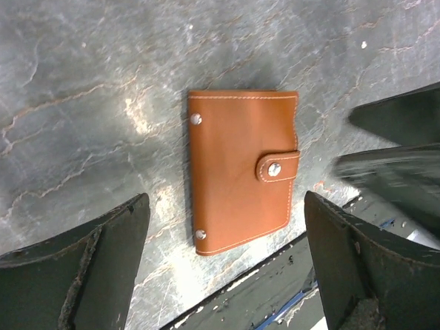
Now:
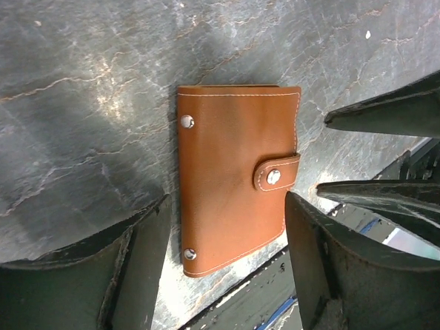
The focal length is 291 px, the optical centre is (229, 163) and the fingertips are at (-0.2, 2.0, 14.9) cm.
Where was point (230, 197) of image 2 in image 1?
[235, 186]
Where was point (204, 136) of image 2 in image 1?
[210, 132]
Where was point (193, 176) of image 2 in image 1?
[202, 166]
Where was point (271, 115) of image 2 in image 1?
[270, 115]
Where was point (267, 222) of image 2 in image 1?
[272, 211]
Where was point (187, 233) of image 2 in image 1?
[197, 217]
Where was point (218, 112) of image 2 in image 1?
[222, 112]
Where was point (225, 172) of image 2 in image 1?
[229, 163]
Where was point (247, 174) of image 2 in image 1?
[250, 166]
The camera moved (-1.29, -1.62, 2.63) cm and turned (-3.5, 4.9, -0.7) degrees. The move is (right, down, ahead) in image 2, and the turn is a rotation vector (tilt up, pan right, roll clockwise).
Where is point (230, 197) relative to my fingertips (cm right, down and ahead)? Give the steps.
Same point in image 1: (235, 186)
Lens distortion: small
Without the rotation = (235, 186) rotated by (3.5, -4.9, 0.7) degrees = (210, 168)
Shift in y = 168 - 197 = -29 px
Pixels from centre = 168 - 163 = 5 px
Depth = (focal length * move down - pixels from centre * move ahead) / shift = (291 * (-1.62) - 5 * 2.63) / (-29) = (-471.42 - 13.15) / (-29) = -484.57 / (-29) = 16.7 cm
Right of the camera = (x - centre x) * depth / focal length = (230 - 229) * 16.7 / 291 = 0.1 cm
Down from the camera = (y - centre y) * depth / focal length = (197 - 163) * 16.7 / 291 = 2.0 cm
From the fingertips = (right, down, depth) - fingertips = (0.1, 2.0, 16.7) - (-0.2, 2.0, 14.9) = (0.3, 0.0, 1.8) cm
Between the fingers? maybe
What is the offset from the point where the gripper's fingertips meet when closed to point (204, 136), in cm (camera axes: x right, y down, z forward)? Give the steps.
Same point in image 1: (210, 132)
Lens distortion: small
Without the rotation = (210, 132) rotated by (3.5, -4.9, 0.7) degrees = (185, 113)
Shift in y = 113 - 136 = -23 px
Pixels from centre = 113 - 163 = -50 px
Depth = (focal length * move down - pixels from centre * move ahead) / shift = (291 * (-1.62) - (-50) * 2.63) / (-23) = (-471.42 - (-131.5)) / (-23) = -339.92 / (-23) = 14.8 cm
Right of the camera = (x - centre x) * depth / focal length = (204 - 229) * 14.8 / 291 = -1.3 cm
Down from the camera = (y - centre y) * depth / focal length = (136 - 163) * 14.8 / 291 = -1.4 cm
From the fingertips = (right, down, depth) - fingertips = (-1.3, -1.4, 14.8) - (-0.2, 2.0, 14.9) = (-1.1, -3.4, -0.1) cm
Between the fingers? no
